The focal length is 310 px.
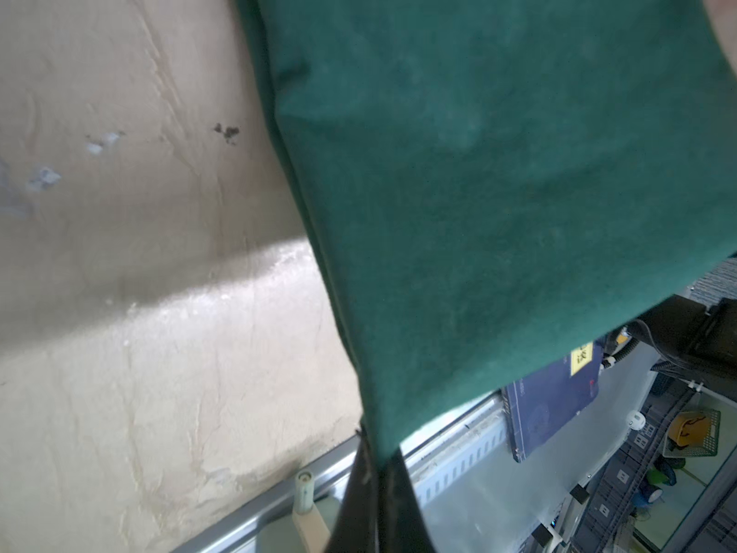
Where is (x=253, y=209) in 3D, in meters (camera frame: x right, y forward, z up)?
(-0.044, 0.121, 0.024)

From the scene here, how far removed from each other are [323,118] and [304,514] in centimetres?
19.9

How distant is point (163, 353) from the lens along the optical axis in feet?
0.41

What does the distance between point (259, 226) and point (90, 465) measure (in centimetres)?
11.2

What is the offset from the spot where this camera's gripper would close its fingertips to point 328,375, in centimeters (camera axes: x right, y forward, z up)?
(-2.4, 7.9, -0.3)

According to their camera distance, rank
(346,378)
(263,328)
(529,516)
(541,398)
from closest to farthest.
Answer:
(263,328), (346,378), (541,398), (529,516)

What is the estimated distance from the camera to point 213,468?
16.0 cm

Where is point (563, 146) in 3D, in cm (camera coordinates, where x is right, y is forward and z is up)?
(7.0, 10.7, 4.3)

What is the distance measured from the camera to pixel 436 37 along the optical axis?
10.0 centimetres

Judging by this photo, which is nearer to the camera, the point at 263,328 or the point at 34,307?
the point at 34,307

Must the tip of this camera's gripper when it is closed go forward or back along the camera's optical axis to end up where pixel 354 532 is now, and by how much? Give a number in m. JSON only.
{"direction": "back", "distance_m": 0.034}

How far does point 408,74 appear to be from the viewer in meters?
0.10

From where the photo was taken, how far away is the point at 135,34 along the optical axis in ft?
0.29

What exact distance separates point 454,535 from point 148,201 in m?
0.44

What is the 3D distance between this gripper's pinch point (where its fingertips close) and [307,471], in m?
0.12

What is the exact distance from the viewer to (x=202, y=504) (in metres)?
0.17

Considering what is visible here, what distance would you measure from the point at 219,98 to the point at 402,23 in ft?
0.21

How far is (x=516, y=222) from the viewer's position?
9.8 cm

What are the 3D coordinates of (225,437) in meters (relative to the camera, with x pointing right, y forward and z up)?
(-0.070, 0.156, -0.074)

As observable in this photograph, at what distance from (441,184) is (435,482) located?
0.28 metres

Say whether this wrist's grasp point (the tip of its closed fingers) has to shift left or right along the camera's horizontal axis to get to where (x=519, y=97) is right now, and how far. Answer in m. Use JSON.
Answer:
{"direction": "right", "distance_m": 0.052}

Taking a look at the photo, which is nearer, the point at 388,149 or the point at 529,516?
the point at 388,149

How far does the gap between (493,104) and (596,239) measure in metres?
0.06

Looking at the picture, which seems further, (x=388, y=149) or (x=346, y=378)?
(x=346, y=378)

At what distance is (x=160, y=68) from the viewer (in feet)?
0.31

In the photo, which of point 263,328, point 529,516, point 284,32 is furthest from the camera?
point 529,516

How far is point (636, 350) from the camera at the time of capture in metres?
0.49
